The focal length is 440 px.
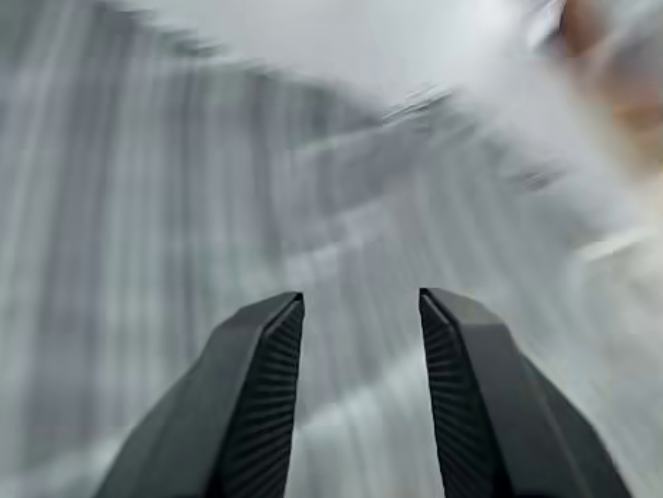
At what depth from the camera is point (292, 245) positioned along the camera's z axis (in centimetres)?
20.3

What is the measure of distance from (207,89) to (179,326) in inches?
5.33

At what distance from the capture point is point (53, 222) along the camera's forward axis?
0.168 meters

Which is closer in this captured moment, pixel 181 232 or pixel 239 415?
pixel 239 415

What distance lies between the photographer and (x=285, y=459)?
8.6cm

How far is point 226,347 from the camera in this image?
7.4 cm

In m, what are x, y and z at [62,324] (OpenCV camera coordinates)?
(-0.085, 0.024, 0.149)

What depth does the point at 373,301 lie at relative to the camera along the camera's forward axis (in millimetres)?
200

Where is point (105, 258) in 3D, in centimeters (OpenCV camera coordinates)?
(-8.1, 0.3, 16.8)

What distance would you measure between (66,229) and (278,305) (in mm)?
115

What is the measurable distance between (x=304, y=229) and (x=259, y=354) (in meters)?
0.140

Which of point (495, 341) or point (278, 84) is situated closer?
point (495, 341)

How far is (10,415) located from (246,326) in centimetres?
9.7

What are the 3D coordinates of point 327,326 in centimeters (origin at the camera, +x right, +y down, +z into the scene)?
(-0.2, 3.2, 18.3)

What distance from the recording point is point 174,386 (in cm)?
6.8

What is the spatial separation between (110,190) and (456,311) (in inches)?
6.16

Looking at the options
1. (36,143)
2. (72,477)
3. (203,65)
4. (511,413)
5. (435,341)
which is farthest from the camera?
(203,65)

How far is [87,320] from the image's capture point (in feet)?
0.501

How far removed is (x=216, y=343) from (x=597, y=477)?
59mm

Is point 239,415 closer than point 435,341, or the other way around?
point 239,415

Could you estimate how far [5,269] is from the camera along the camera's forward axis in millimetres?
153

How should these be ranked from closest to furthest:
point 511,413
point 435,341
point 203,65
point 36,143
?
point 511,413 → point 435,341 → point 36,143 → point 203,65

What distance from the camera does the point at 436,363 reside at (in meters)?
0.087
